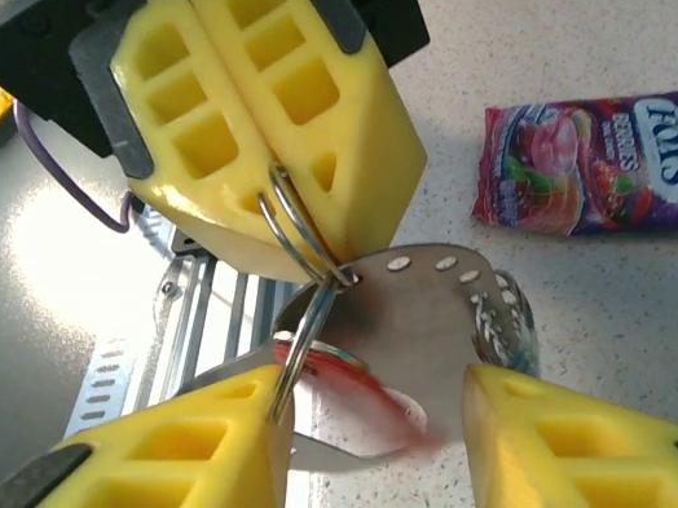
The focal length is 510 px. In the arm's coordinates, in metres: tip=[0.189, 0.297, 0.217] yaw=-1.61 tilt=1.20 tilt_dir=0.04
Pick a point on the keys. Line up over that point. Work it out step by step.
Keys: pixel (343, 375)
Spot straight below the gripper: (386, 406)
Offset right in the image ≈ -0.006 m
Offset up in the image ≈ 0.004 m
Image right, in the arm's axes = (cos(yaw), sin(yaw)) = (cos(-1.61), sin(-1.61)) = (-0.039, -0.999)
Image up, in the arm's axes = (-sin(yaw), cos(yaw)) = (0.999, -0.039)
Move = offset right · image right + offset up · image up = -0.006 · (-0.039, -0.999) + 0.004 · (0.999, -0.039) = (0.004, 0.006) m
New position = tip + move = (0.189, 0.297) + (0.004, 0.006) = (0.193, 0.303) m
Distance to move = √(0.004² + 0.006²) = 0.007 m
Lined up before the move (within 0.02 m)? 0.007 < 0.02, so yes
